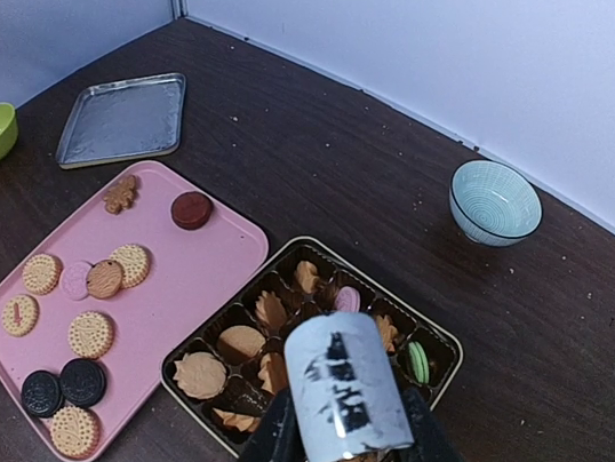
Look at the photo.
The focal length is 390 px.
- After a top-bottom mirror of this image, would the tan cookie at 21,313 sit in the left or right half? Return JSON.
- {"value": "left"}
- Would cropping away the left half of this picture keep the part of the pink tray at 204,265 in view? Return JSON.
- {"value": "no"}
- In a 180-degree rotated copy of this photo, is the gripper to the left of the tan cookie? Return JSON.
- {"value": "yes"}
